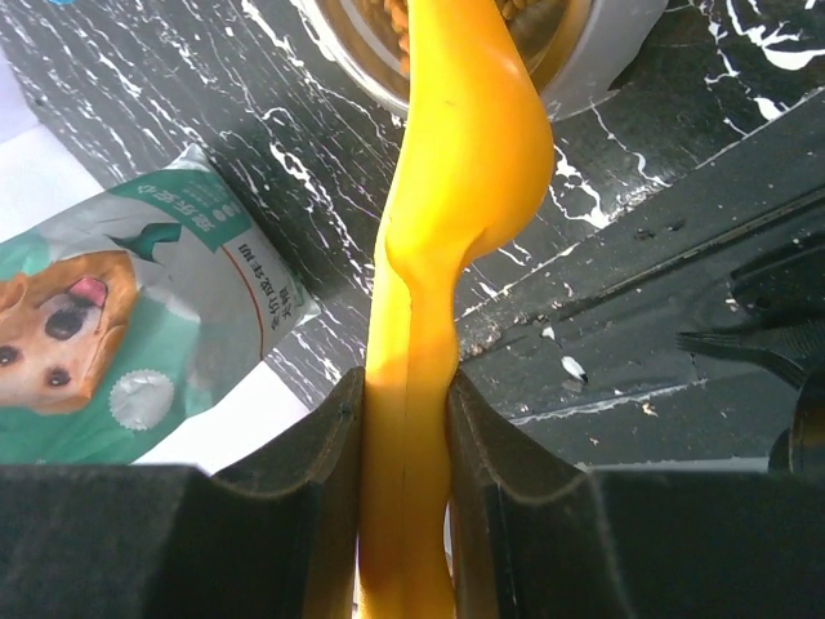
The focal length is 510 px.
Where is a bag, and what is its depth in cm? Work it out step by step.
Pixel: (145, 297)
Opposite edges: (46, 222), (182, 419)
Apparent size = sqrt((182 - 46)^2 + (419 - 222)^2) = 239 px
Real size ≈ 17.1 cm
Depth = focal length * real size / apparent size = 510 * 17.1 / 239 = 36.5 cm
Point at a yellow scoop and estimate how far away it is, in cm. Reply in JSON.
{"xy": [473, 168], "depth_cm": 12.5}
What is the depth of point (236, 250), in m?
0.44
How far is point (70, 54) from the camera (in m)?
0.57
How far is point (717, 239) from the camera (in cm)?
21.7
